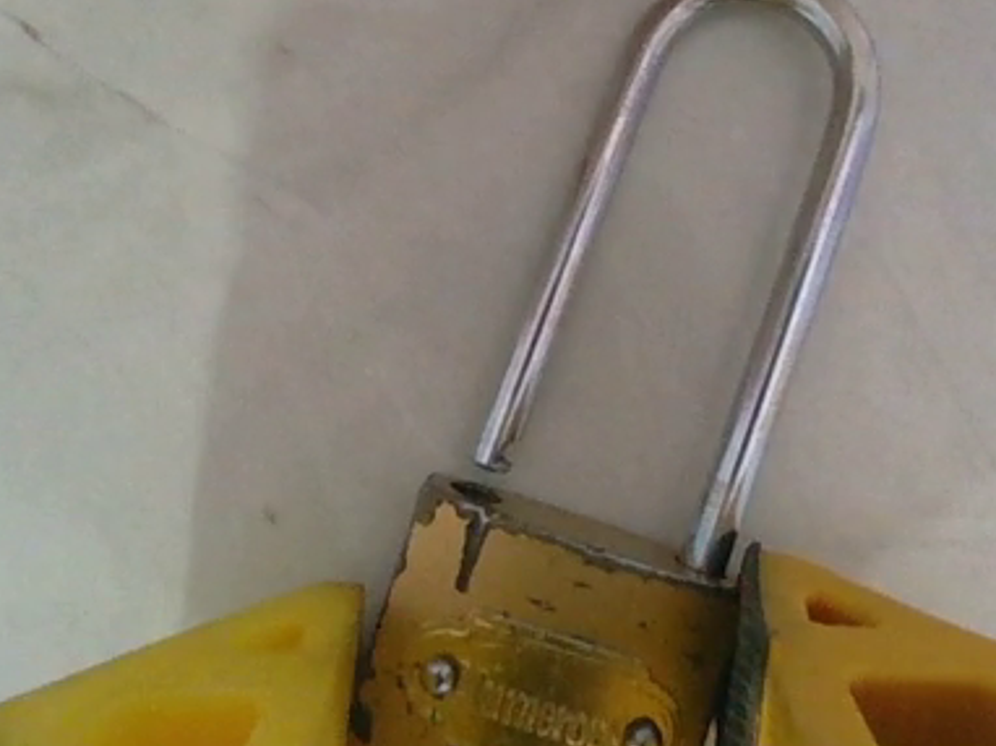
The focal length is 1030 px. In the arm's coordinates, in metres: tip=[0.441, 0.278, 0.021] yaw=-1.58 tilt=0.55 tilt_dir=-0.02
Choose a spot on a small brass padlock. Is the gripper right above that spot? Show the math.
Small brass padlock: pixel (543, 692)
Going straight down, the gripper lands at: (546, 632)
Gap right in the image ≈ 0.000 m
Gap up in the image ≈ -0.002 m
Image right, in the arm's axes = (cos(yaw), sin(yaw)) = (cos(-1.58), sin(-1.58)) = (-0.009, -1.000)
Image up, in the arm's axes = (-sin(yaw), cos(yaw)) = (1.000, -0.009)
Move = gap right × image right + gap up × image up = 0.000 × (-0.009, -1.000) + (-0.002) × (1.000, -0.009) = (-0.002, 0.000) m
Target = tip + move = (0.441, 0.278) + (-0.002, 0.000) = (0.439, 0.278) m
Length of the move = √((-0.002)² + 0.000²) = 0.002 m
Lined up (within 0.02 m)? 0.002 < 0.02, so yes
